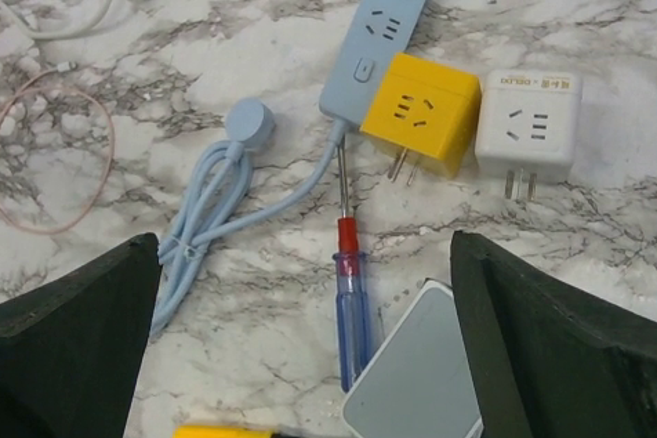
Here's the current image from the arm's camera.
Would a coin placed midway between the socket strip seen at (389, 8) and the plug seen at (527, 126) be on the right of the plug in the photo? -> no
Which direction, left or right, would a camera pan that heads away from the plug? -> left
